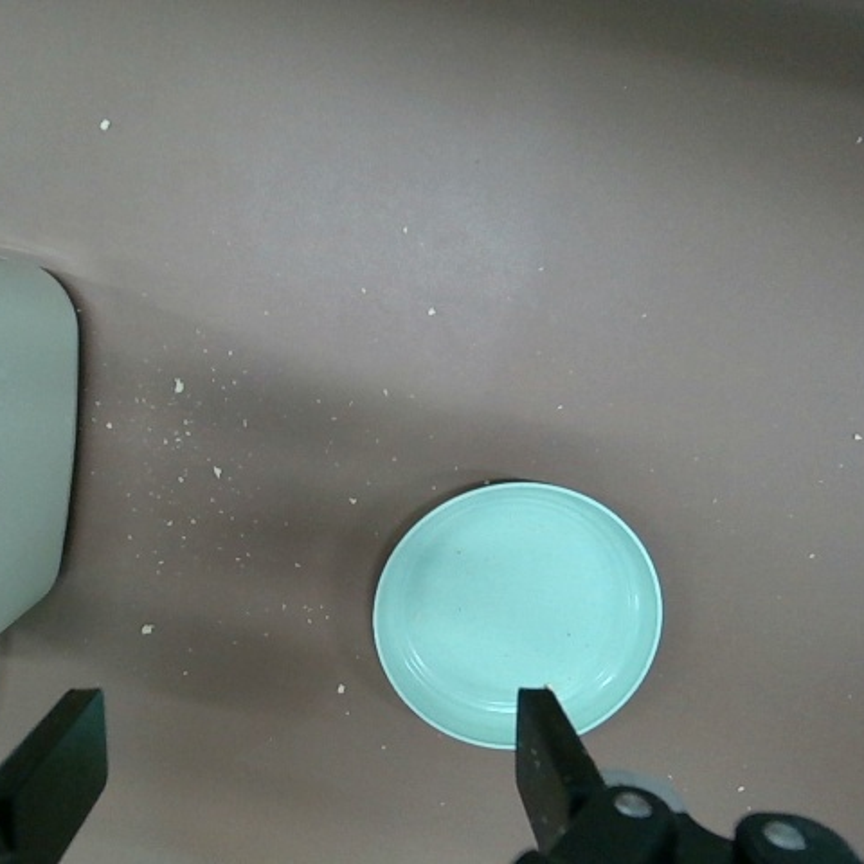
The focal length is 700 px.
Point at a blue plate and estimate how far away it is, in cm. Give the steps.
Pixel: (521, 585)
Opposite edges: (377, 642), (658, 584)
Size in the image = √((658 − 377)² + (642 − 584)²) = 287 px
Physical size ≈ 19.9 cm
Distance = focal length × physical size / size in the image = 700 × 19.9 / 287 = 48.5 cm
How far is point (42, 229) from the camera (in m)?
0.471
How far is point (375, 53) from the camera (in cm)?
44.3
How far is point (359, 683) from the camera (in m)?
0.523
